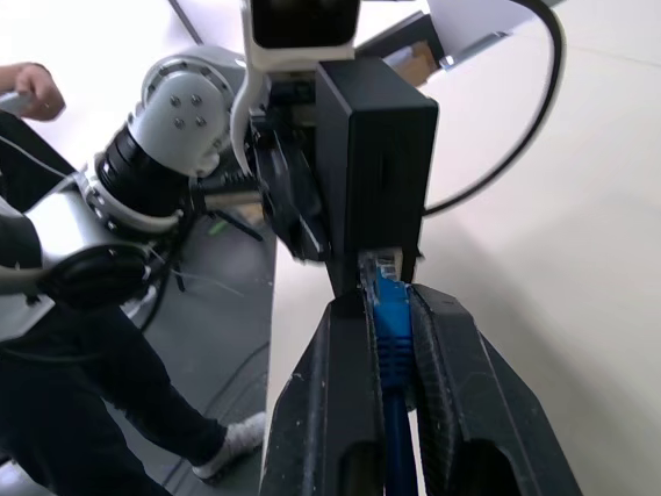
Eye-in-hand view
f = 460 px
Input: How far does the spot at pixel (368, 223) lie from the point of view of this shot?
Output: From the lens, the spot at pixel (368, 223) is about 10.6cm away.
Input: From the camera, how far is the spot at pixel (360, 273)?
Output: The depth of the spot at pixel (360, 273) is 11.2cm.
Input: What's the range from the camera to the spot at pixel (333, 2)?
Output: The range from the camera to the spot at pixel (333, 2) is 15.1cm.
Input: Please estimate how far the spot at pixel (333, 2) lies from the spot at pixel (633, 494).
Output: A straight line from the spot at pixel (333, 2) to the spot at pixel (633, 494) would be 20.0cm long.
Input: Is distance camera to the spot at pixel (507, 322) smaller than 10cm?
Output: No
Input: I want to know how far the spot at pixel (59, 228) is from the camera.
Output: From the lens, the spot at pixel (59, 228) is about 27.8cm away.
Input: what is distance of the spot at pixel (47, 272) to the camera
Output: In this image, the depth of the spot at pixel (47, 272) is roughly 27.3cm.
